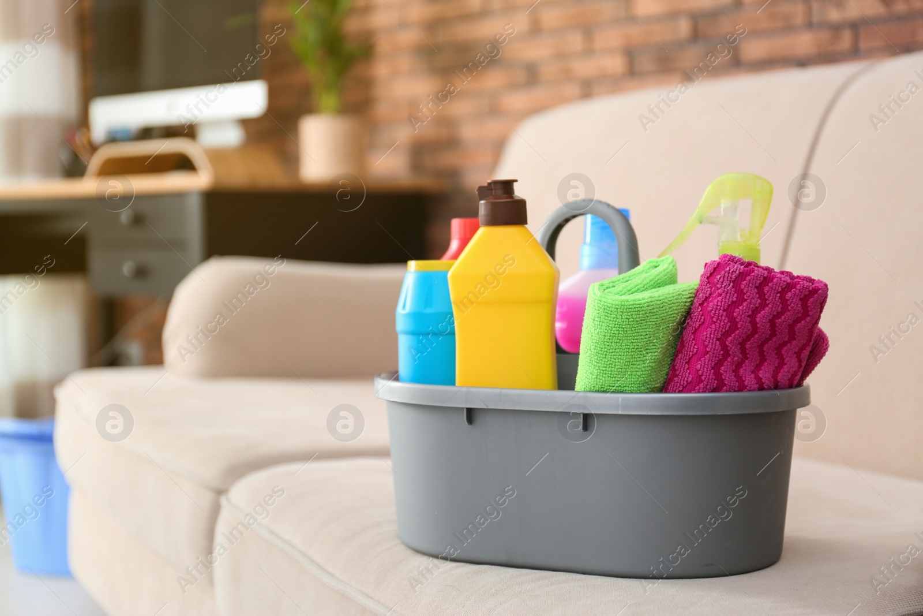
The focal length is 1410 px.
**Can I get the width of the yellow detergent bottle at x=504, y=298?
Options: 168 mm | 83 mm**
83 mm

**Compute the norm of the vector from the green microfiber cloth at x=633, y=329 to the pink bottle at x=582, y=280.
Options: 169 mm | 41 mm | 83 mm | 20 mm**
169 mm

